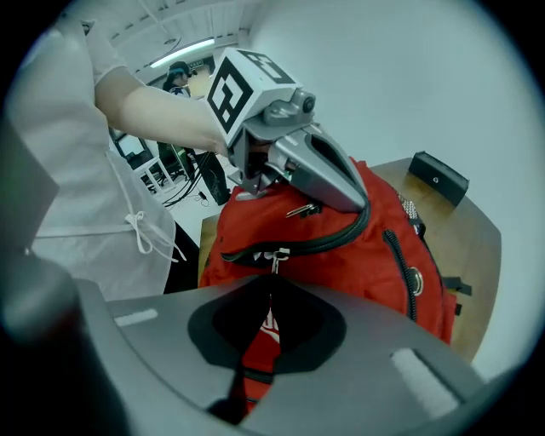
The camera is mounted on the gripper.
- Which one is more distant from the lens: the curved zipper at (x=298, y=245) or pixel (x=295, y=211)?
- Comparing pixel (x=295, y=211) and the curved zipper at (x=298, y=245), the more distant object is pixel (x=295, y=211).
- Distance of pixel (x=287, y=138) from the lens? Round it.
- The range from the camera to pixel (x=287, y=138) is 4 inches.
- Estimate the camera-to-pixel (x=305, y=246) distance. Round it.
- The camera is separated from pixel (x=305, y=246) by 5 inches.
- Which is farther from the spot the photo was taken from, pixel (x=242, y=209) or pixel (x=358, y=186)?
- Between pixel (x=242, y=209) and pixel (x=358, y=186), the more distant from the lens is pixel (x=242, y=209).
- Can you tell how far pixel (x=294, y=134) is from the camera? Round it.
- The distance from the camera to pixel (x=294, y=134) is 4 inches.
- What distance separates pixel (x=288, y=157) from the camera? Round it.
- Pixel (x=288, y=157) lies at roughly 4 inches from the camera.
